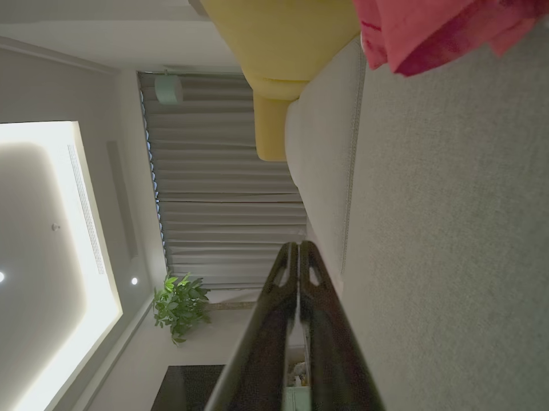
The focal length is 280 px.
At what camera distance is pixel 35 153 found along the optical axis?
2.488 m

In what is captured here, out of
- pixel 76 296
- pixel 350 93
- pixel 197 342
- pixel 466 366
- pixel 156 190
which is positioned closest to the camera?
pixel 466 366

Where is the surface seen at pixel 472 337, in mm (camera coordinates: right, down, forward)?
(110, 74, 142)

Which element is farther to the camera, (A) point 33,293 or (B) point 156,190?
(B) point 156,190

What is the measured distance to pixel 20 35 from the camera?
1907mm

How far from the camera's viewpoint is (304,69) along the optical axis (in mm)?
1143

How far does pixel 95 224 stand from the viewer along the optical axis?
10.045ft

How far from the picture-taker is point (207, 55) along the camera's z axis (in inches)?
98.86

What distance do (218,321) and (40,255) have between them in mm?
2001

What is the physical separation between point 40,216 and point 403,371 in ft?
10.199

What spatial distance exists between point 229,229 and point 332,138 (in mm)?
3543

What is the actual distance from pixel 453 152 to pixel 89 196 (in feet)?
11.369

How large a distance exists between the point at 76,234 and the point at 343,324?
3.484 metres

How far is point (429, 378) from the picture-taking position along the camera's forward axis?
0.587 feet

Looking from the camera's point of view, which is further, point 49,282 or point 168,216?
point 168,216

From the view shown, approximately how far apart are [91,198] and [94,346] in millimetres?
1511

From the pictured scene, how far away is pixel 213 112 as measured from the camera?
11.944 feet

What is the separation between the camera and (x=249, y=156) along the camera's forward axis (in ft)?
12.377

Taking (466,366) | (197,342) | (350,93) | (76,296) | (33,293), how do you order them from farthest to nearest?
1. (197,342)
2. (76,296)
3. (33,293)
4. (350,93)
5. (466,366)

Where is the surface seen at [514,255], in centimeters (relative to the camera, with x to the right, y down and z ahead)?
(11.2, 2.3, 12.0)

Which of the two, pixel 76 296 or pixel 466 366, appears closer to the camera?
pixel 466 366

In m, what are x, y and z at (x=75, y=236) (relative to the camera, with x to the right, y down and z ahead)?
(-1.976, 0.308, 2.897)

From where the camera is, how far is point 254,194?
3.907 m
